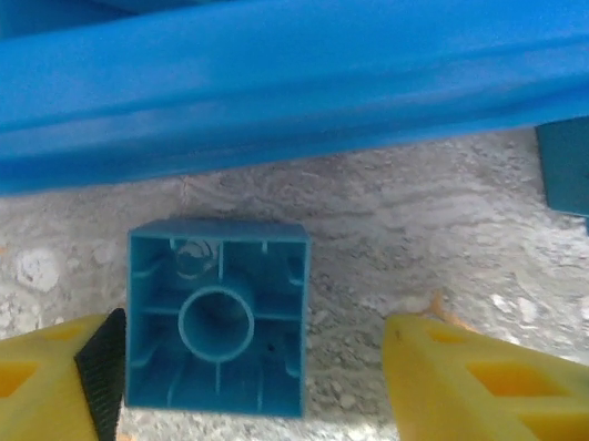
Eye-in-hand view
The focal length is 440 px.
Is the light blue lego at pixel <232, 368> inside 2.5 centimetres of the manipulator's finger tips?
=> Yes
